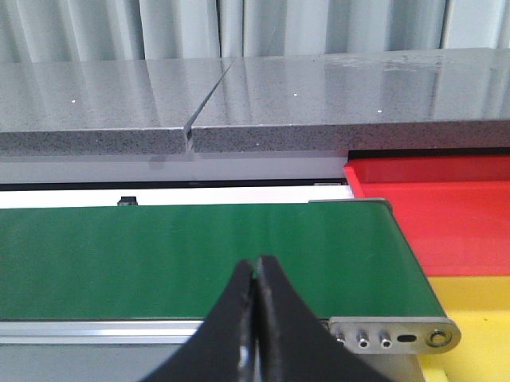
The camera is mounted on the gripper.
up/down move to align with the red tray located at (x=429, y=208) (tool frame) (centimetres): down: 13
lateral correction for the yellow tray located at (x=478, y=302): right
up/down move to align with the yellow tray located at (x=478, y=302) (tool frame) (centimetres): down: 14
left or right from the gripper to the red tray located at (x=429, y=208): right
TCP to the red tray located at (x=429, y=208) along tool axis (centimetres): 36
